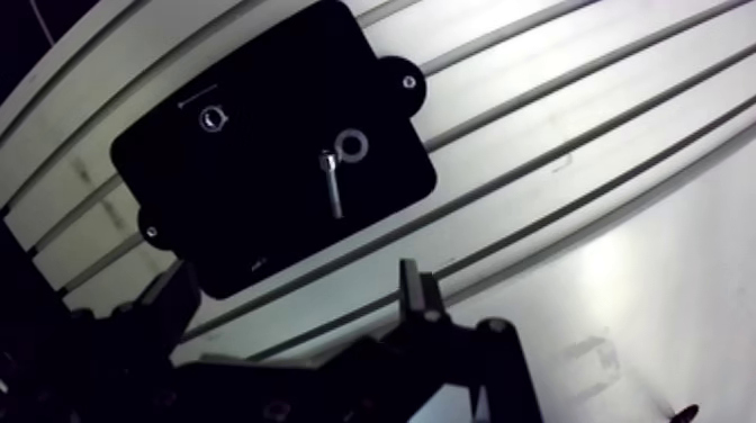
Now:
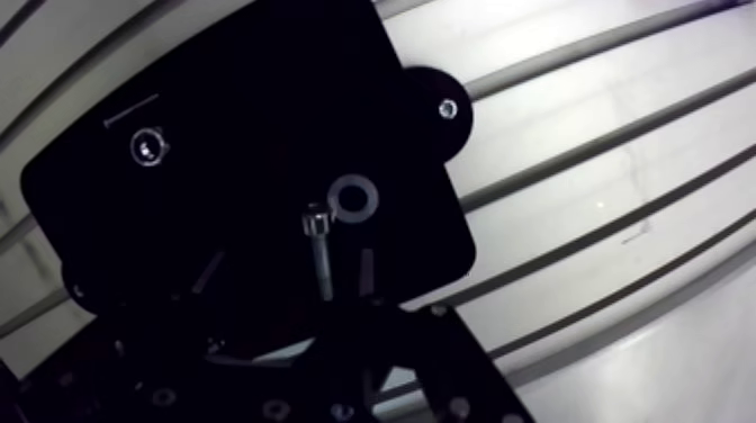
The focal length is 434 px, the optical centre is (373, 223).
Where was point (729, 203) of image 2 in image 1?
[646, 139]
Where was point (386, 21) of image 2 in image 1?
[365, 29]
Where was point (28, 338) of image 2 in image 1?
[98, 284]
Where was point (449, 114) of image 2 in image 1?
[410, 85]
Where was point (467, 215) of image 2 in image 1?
[429, 154]
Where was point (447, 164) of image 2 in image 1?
[411, 119]
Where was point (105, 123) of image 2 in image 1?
[179, 105]
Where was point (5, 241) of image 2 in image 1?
[84, 204]
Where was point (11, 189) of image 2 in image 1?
[96, 159]
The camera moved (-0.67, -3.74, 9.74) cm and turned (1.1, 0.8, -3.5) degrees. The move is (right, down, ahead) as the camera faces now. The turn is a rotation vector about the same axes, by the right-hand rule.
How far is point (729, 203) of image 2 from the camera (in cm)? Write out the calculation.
In image 1: (646, 139)
Lens distortion: too large to triangulate
Depth by eye: about 21.3 cm
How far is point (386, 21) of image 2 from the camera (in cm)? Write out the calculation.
In image 1: (365, 29)
Lens distortion: too large to triangulate
Depth by eye: about 17.2 cm
